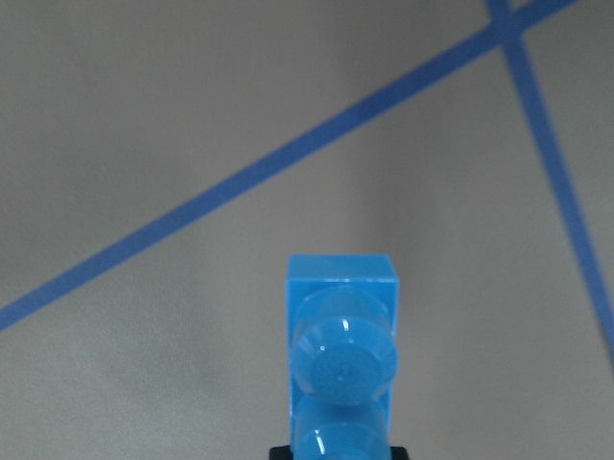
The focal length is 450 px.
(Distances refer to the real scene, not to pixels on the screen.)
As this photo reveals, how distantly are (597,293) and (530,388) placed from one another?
0.066 m

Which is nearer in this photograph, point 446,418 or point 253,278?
point 253,278

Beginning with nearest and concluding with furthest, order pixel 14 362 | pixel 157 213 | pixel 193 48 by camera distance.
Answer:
1. pixel 193 48
2. pixel 157 213
3. pixel 14 362

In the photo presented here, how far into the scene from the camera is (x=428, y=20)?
0.205 m

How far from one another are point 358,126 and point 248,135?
53 millimetres

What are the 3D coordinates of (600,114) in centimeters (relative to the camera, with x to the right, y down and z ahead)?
(14.5, -5.9, 22.0)

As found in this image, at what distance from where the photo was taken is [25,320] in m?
0.238

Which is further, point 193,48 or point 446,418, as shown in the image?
point 446,418

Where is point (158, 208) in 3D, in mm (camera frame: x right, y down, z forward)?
(-75, -12, 224)

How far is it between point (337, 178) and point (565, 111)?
0.383ft

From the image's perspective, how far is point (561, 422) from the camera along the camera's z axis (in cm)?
26.5

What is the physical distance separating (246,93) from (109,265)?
0.113 meters

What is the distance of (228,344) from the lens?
0.805 ft

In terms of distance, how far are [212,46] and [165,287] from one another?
0.123 metres

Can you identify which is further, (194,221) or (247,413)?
(247,413)

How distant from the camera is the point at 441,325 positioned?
9.65 inches

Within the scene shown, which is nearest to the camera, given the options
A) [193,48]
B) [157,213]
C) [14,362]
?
[193,48]

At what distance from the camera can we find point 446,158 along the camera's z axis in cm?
22.2

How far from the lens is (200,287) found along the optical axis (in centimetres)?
23.6

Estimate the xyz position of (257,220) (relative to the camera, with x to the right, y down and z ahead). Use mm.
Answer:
(-25, -6, 228)

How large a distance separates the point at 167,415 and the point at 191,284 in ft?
0.272

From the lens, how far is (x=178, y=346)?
245mm

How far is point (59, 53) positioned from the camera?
203 mm
